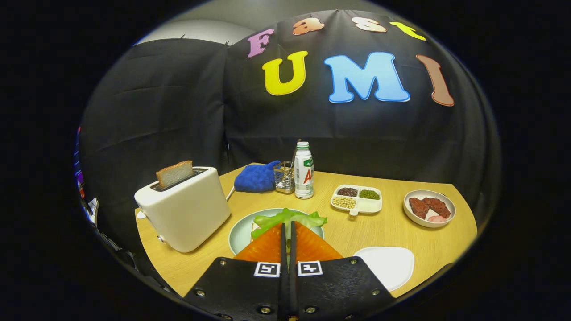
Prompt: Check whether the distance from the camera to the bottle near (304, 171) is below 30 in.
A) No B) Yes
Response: B)

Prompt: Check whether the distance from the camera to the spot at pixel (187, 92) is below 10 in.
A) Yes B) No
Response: B)

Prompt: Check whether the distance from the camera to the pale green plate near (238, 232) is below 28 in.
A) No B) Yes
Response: B)

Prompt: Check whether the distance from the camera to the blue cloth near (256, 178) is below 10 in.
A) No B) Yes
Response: A)

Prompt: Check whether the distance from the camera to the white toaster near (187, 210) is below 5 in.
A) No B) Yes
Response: A)

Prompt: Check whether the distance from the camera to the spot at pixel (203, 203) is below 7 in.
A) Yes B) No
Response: B)

